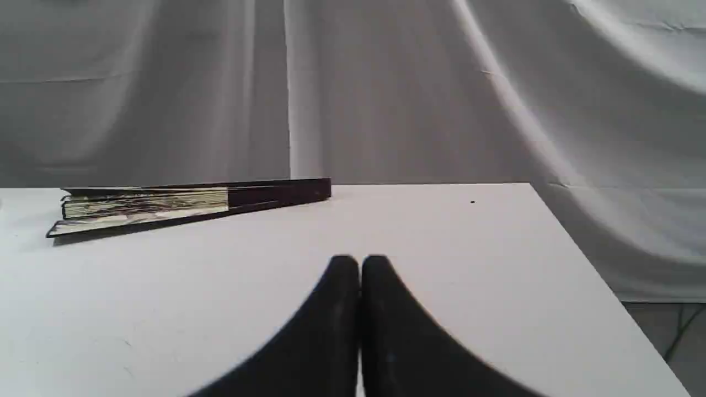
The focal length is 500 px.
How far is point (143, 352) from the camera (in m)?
0.408
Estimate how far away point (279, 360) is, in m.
0.070
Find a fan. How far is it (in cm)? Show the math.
Pixel: (176, 204)
Opposite edges: (62, 212), (330, 181)
Span in pixels = √((330 - 62)² + (212 - 181)²) = 270 px
Real span ≈ 32.8 cm
Depth = focal length · real span / span in pixels = 500 · 32.8 / 270 = 60.7 cm
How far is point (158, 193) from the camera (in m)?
0.644
